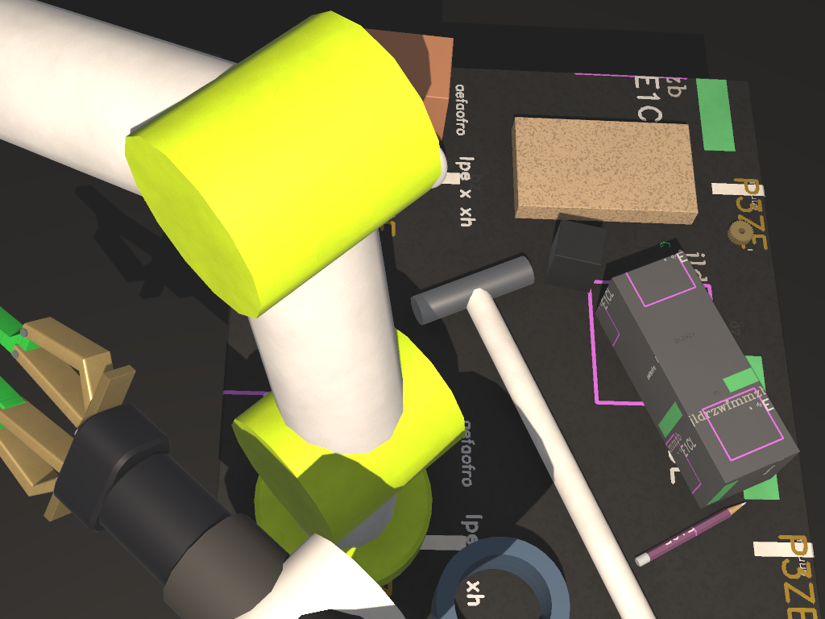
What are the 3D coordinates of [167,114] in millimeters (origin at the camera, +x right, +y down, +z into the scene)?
(-119, -95, 610)

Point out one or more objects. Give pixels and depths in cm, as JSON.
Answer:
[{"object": "hammer", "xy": [537, 417], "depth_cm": 106.7}, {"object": "gear", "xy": [743, 230], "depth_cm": 118.3}]

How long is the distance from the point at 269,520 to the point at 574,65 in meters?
1.367

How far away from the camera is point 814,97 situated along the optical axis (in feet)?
7.154

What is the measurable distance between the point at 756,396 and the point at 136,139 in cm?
62.0

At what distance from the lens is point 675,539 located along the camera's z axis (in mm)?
1048

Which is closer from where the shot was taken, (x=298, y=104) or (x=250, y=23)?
(x=298, y=104)

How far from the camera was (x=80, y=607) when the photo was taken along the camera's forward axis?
1722 millimetres

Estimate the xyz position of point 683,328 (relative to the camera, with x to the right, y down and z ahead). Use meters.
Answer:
(0.228, 0.016, 1.059)

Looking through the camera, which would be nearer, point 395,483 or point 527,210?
point 395,483

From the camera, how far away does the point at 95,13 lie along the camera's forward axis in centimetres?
214.6

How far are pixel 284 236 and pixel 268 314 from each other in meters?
0.104

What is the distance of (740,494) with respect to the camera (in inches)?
42.41

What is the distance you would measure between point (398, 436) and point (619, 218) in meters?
0.439

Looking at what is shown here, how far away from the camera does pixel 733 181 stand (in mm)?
1212

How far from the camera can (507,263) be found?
3.709 feet

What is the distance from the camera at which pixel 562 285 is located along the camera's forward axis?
45.13 inches

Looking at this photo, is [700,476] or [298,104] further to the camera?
[700,476]
